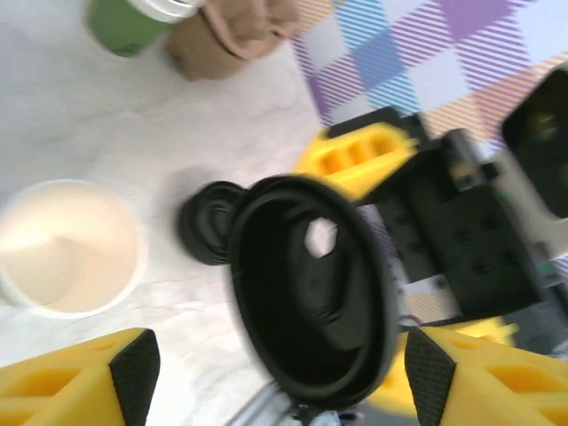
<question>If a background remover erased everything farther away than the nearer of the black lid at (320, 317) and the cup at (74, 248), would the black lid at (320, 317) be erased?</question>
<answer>no</answer>
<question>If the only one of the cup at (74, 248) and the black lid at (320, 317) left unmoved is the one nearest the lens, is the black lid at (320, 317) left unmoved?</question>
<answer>yes</answer>
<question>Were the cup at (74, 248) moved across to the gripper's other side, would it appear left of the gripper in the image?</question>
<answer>no</answer>
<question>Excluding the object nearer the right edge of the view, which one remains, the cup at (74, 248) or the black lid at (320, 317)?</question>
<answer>the cup</answer>
